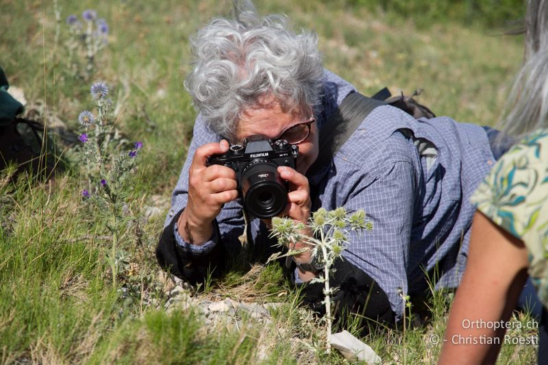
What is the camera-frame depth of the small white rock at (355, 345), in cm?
398.7
